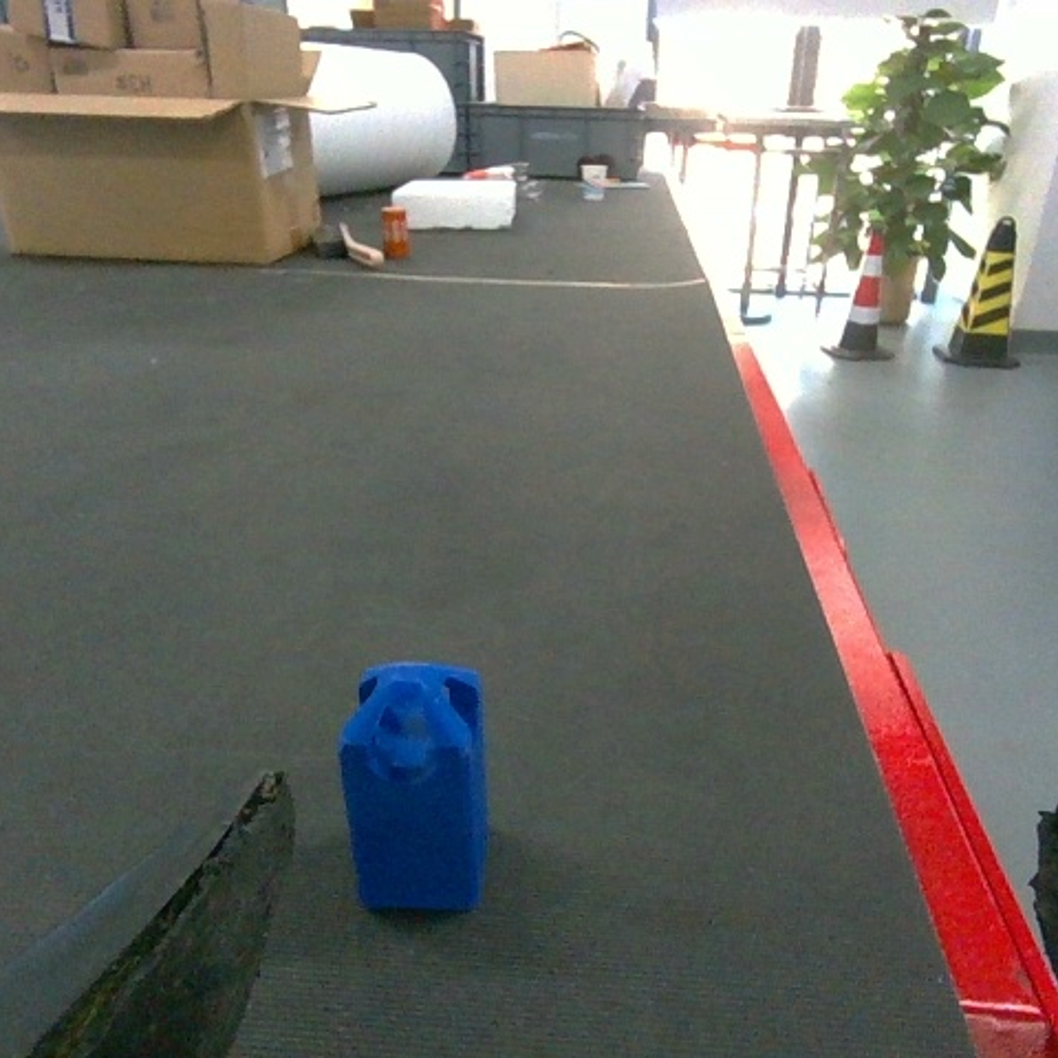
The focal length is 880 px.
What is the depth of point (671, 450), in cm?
76.0
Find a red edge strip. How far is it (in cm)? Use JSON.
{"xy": [959, 891], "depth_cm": 33.1}
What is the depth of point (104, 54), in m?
1.445
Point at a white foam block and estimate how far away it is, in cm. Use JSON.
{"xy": [439, 203], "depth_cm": 183.3}
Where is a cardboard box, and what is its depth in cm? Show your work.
Location: (142, 71)
Edges: (53, 70), (207, 74)
Span in the image = √((207 − 53)² + (74 − 70)²) = 154 px
Physical span ≈ 26.6 cm
Distance from the camera = focal length × physical span ÷ span in the image = 880 × 26.6 ÷ 154 = 152.0 cm
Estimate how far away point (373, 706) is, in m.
0.290
